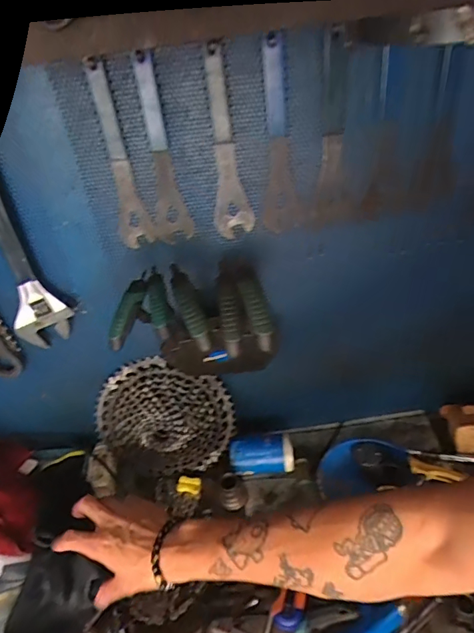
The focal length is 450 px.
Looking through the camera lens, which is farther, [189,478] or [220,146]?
[189,478]

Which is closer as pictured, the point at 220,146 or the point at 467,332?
the point at 220,146

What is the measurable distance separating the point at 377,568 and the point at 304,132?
0.388 metres

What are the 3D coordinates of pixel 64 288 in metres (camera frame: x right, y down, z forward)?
(-0.209, -0.034, 0.550)

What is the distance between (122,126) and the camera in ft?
1.450

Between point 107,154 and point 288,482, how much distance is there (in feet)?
1.597

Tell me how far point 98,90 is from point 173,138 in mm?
79

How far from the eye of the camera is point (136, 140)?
17.70 inches

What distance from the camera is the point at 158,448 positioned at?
62.5 centimetres

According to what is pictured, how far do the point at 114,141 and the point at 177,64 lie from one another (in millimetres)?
96

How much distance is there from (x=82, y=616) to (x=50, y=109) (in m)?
0.550

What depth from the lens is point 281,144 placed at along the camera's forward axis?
45.4 cm

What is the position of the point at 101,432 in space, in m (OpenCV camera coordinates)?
(-0.195, 0.168, 0.655)

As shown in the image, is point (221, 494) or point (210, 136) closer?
point (210, 136)

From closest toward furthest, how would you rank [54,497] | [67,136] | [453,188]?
[67,136] < [453,188] < [54,497]

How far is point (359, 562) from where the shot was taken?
35.9 centimetres

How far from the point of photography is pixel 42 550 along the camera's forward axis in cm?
54.7

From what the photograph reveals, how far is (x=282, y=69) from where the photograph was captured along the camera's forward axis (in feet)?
1.348

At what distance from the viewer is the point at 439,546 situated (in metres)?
0.330

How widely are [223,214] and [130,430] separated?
1.100 feet

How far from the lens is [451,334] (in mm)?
630

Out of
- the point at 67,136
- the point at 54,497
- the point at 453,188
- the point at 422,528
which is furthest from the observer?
the point at 54,497

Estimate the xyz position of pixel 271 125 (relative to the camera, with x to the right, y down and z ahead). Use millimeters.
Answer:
(34, -186, 443)
